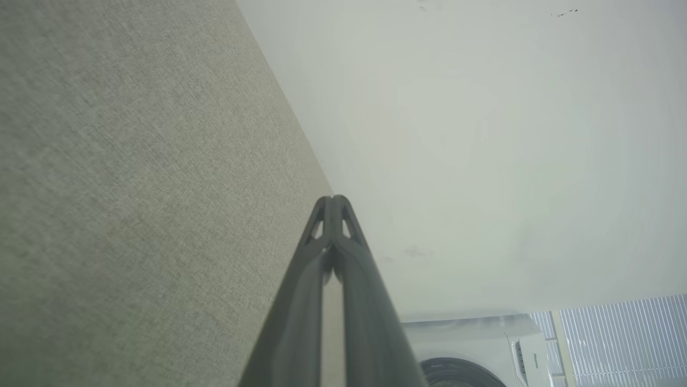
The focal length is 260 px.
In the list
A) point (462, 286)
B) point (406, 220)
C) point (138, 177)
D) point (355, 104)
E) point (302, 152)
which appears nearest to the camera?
point (138, 177)

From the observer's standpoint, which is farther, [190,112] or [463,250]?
[463,250]

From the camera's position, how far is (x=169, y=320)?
152mm

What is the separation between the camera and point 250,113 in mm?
286

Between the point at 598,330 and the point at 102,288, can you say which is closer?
the point at 102,288

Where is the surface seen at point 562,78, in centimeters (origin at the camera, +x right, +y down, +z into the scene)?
(48.2, -22.7, 55.6)

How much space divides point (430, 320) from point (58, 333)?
4.306 ft

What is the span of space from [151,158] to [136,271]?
0.069m

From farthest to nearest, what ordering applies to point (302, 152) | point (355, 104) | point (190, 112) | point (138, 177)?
point (355, 104) → point (302, 152) → point (190, 112) → point (138, 177)

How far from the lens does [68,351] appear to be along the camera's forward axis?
0.108 metres

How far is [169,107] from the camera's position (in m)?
0.187

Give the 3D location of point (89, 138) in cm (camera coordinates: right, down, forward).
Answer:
(-13.3, -2.3, 13.5)

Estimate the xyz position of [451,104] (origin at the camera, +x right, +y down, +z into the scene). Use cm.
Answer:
(25.6, -18.4, 60.9)

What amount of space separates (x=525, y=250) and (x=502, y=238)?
106 mm

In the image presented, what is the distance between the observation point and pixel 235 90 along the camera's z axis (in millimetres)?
269

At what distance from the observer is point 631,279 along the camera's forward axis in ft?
2.918

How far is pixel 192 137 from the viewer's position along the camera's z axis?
0.201 meters

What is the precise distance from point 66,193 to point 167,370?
4.34 inches

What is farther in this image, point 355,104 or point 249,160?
point 355,104

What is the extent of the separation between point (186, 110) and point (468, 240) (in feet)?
2.911

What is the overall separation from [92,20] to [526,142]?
2.580 feet

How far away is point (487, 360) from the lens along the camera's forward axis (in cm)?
102.4

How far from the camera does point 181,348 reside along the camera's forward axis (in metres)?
0.155
